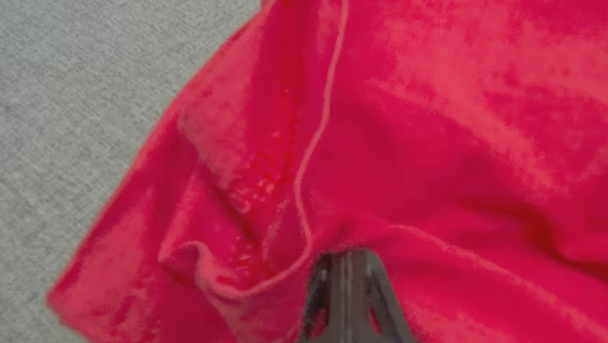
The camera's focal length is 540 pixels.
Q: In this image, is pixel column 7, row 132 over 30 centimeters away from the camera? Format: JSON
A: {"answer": false}
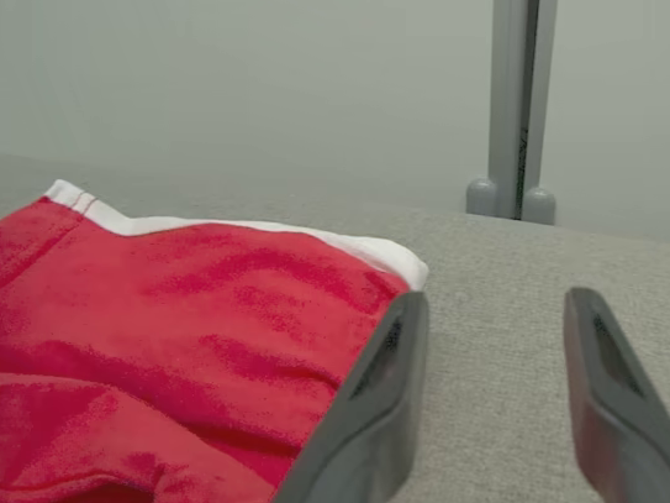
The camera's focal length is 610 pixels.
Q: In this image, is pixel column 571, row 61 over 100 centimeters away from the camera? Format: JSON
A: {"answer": false}
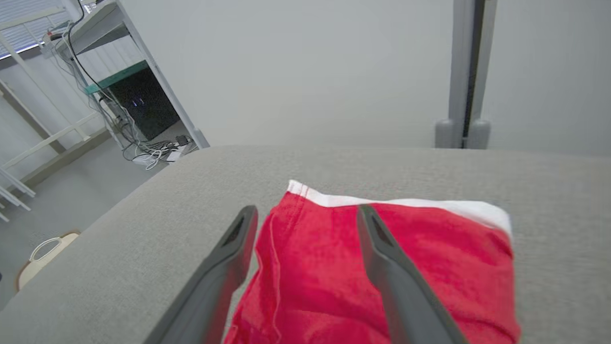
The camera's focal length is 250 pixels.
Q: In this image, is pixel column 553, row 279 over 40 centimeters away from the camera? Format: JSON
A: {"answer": false}
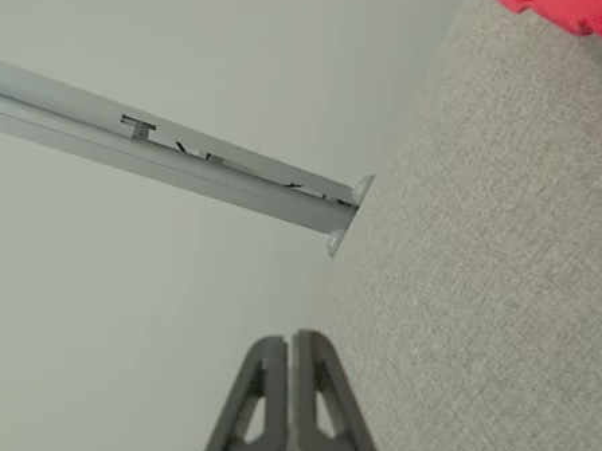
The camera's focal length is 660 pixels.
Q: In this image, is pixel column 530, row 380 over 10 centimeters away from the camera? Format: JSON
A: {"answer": true}
